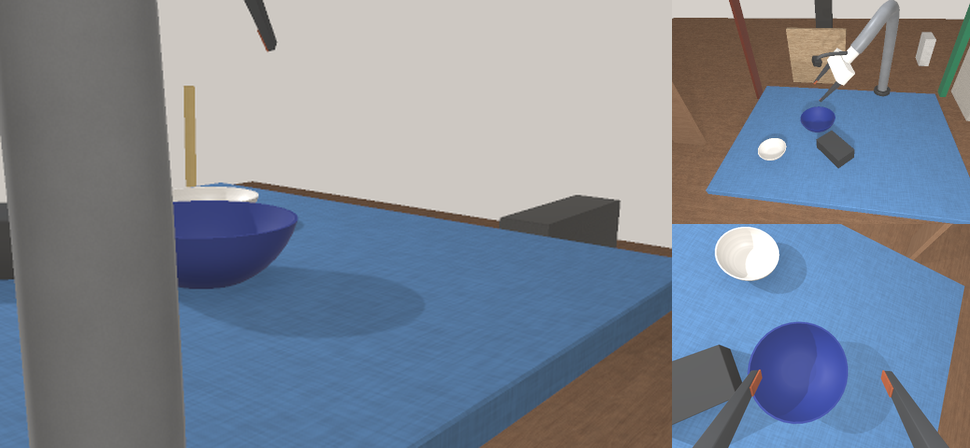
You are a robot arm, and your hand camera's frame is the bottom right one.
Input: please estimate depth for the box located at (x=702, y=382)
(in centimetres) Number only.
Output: 24.9
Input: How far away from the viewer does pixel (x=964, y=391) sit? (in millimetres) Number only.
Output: 1427
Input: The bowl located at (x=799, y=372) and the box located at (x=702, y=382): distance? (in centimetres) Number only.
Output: 15.3
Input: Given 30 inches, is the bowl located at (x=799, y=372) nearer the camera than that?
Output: yes
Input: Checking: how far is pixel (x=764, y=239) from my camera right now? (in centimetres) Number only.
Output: 35.3
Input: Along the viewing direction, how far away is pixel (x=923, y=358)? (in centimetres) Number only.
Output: 37.9
